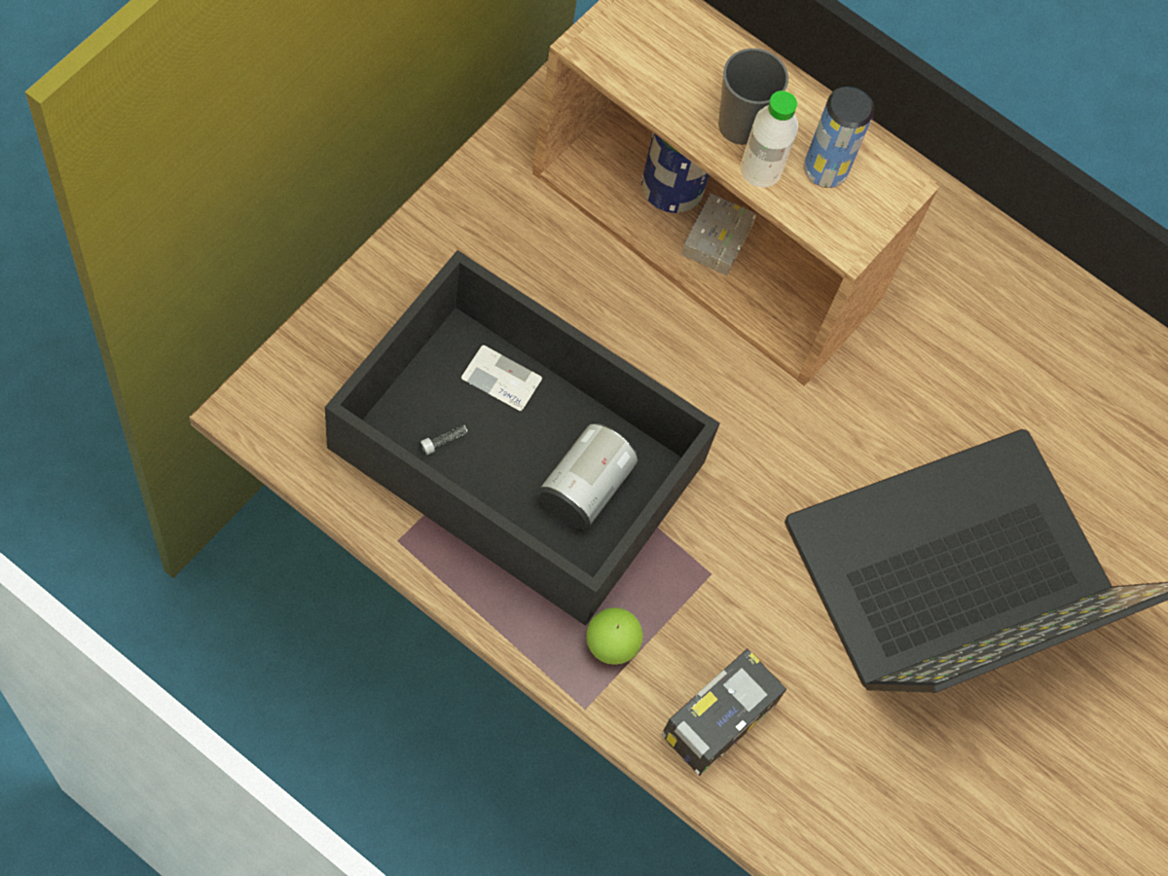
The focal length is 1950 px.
**Question:** Where along the depth axis is the cup at pixel [748, 91], counting from the camera? Use meters. Reply in plain English.
**Answer:** The camera sees the cup at pixel [748, 91] at a depth of 2.24 metres.

**Question:** Where along the depth axis is the box at pixel [723, 711], counting from the camera? Use meters. Reply in plain English.
**Answer:** The camera sees the box at pixel [723, 711] at a depth of 2.19 metres.

**Question:** Where along the depth axis is the can at pixel [838, 136], counting from the camera? Use meters. Reply in plain English.
**Answer:** The camera sees the can at pixel [838, 136] at a depth of 2.13 metres.

**Question:** Where along the depth axis is the spot at [60, 717], counting from the camera? Use meters. Reply in plain English.
**Answer:** The camera sees the spot at [60, 717] at a depth of 2.23 metres.

**Question:** Where along the depth axis is the spot at [497, 155], counting from the camera? Use meters. Reply in plain English.
**Answer:** The camera sees the spot at [497, 155] at a depth of 2.54 metres.

**Question:** Where along the depth axis is the spot at [687, 23], counting from the camera? Use meters. Reply in plain English.
**Answer:** The camera sees the spot at [687, 23] at a depth of 2.31 metres.

**Question:** Measure the straight-line distance from the can at pixel [838, 136] to the spot at [611, 570]. Use meters. Reply in plain English.
**Answer:** As the crow flies, the can at pixel [838, 136] to the spot at [611, 570] is 0.54 metres.

